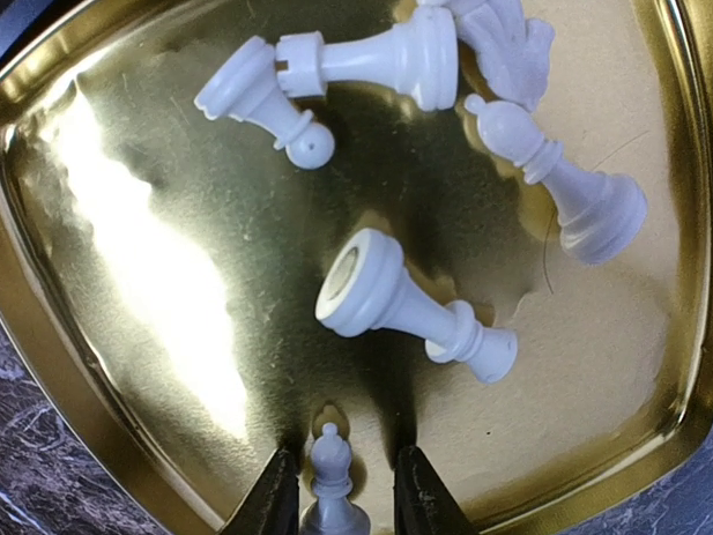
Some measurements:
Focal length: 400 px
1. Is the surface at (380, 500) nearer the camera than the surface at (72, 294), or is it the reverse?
The surface at (72, 294)
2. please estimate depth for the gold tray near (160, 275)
7.5 cm
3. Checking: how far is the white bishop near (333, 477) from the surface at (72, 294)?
7.8 cm
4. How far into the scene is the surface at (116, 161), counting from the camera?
6.6 cm
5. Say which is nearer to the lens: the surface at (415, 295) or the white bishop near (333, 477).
The surface at (415, 295)
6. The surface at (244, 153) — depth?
6.8 cm
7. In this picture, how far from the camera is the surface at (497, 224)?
7.6 cm
